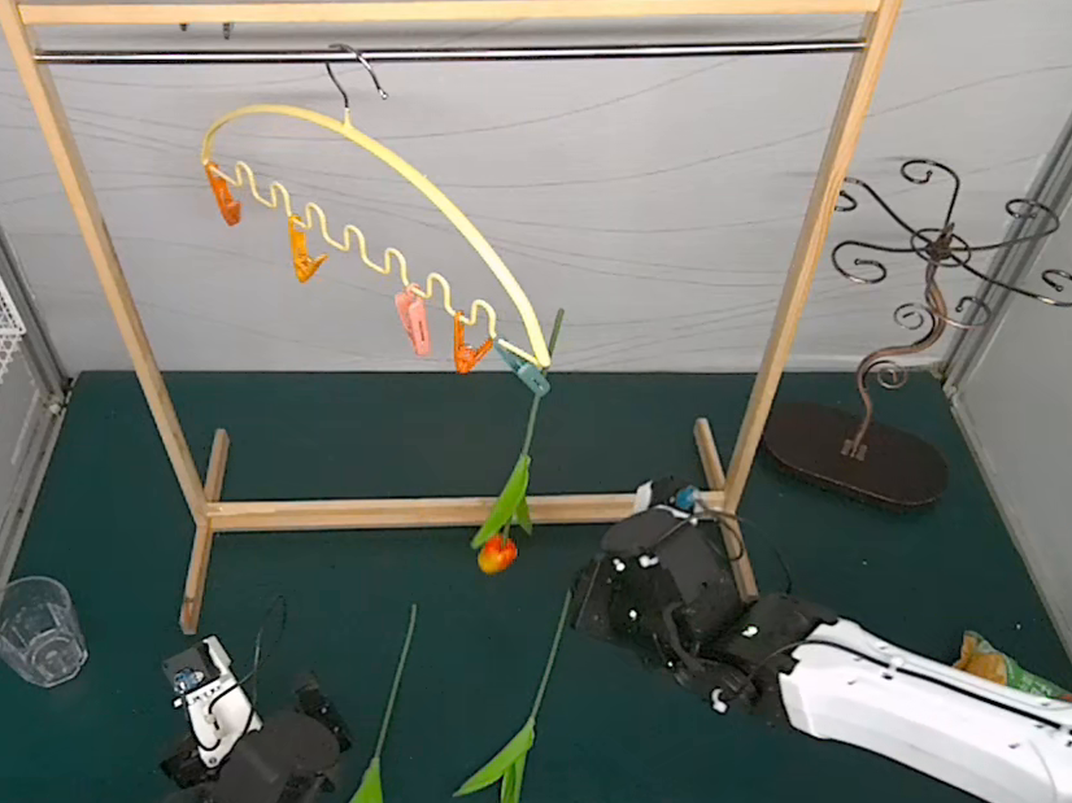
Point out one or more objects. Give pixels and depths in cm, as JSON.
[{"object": "bronze wire jewelry stand", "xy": [893, 465], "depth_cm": 112.7}, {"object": "clear faceted drinking glass", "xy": [40, 637], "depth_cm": 98.4}]
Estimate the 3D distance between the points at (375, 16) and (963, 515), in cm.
88.8
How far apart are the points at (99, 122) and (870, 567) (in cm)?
97.1
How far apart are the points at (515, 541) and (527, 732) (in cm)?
18.6
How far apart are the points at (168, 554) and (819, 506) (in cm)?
74.7
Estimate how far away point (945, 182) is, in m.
0.97
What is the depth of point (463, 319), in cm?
77.5
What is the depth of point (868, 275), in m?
0.87
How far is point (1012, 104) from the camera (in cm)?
99.6
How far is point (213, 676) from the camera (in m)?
0.71
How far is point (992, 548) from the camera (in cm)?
108.6
